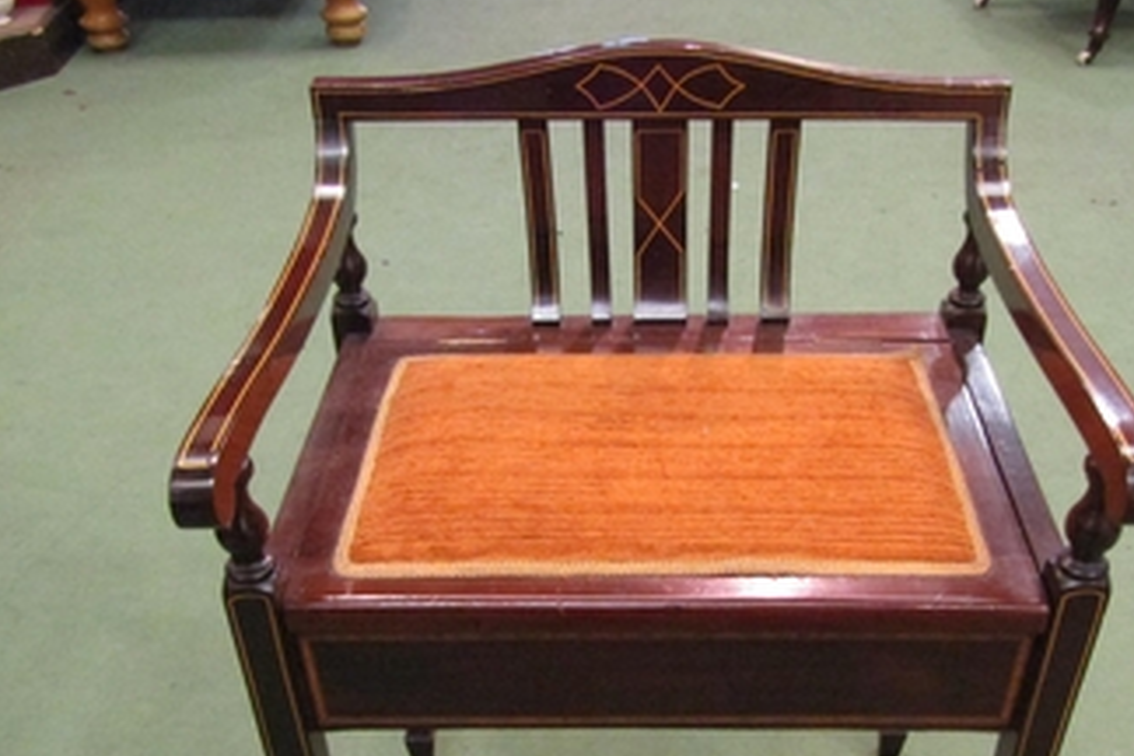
Depth reading at the chair seat cushion located at [659, 467]?
[A] 111.8 centimetres
[B] 62.2 centimetres
Answer: A
How far is the stool back rest from where the picture was taken?
[A] 588.7 centimetres
[B] 57.4 centimetres
[C] 124.7 centimetres
[D] 270.9 centimetres
Answer: C
Based on this photo, what's the distance between the chair seat cushion located at [659, 467] and the arm support scroll located at [267, 355]?
[A] 17.5 centimetres
[B] 43.3 centimetres
[C] 27.5 centimetres
Answer: C
